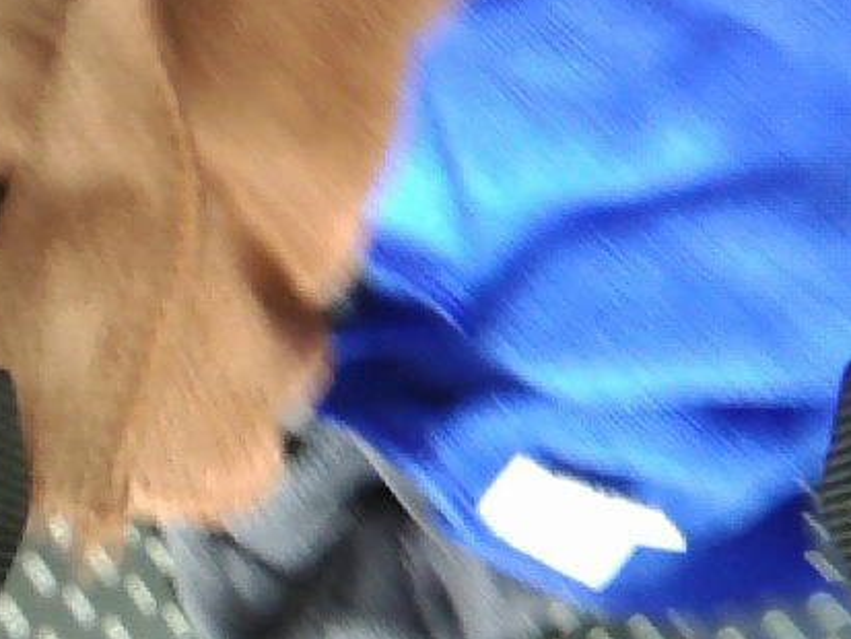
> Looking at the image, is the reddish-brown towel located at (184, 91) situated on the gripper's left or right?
Confirmed: left.
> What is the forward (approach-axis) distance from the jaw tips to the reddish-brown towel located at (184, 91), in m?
Close to 0.038 m.
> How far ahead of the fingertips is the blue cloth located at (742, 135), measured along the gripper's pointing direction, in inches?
2.5 in forward.
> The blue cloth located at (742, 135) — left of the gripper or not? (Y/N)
N.
